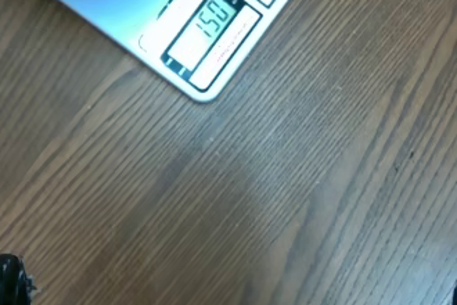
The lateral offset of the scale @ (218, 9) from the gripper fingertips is 0.8 inches to the left.
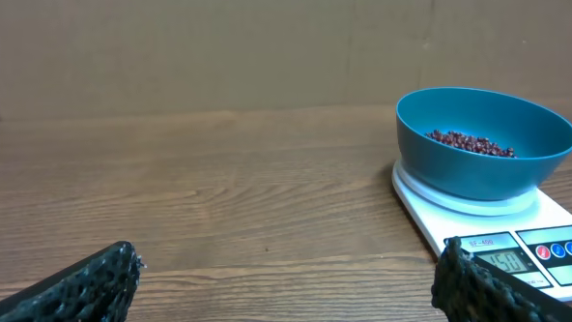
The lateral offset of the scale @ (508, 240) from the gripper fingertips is 7.8 inches to the right.
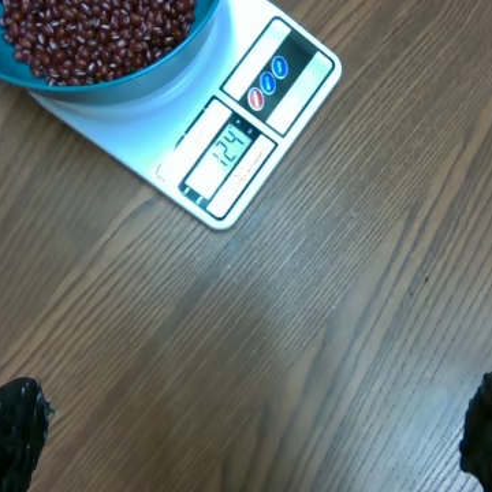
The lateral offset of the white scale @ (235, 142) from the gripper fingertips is 0.7 inches to the left.
